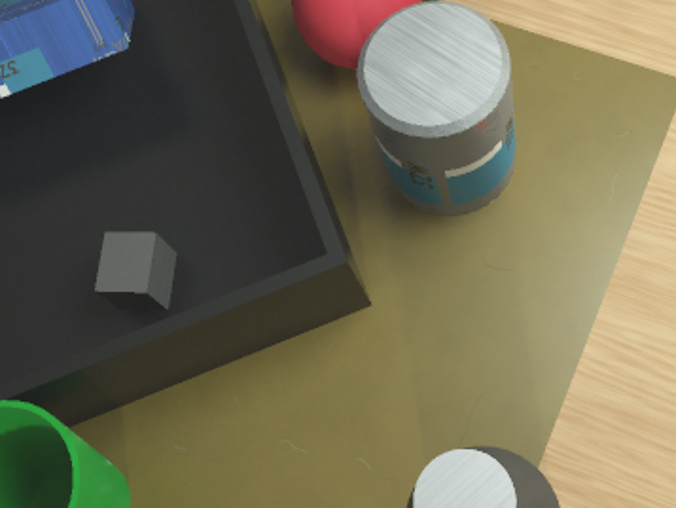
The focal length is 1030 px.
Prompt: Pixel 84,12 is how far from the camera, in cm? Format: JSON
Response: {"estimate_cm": 57}

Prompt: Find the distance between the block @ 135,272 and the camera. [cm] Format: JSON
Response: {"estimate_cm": 56}

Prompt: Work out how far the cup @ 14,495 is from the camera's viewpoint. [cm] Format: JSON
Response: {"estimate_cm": 55}

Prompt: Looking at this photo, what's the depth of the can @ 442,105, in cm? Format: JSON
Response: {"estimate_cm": 48}

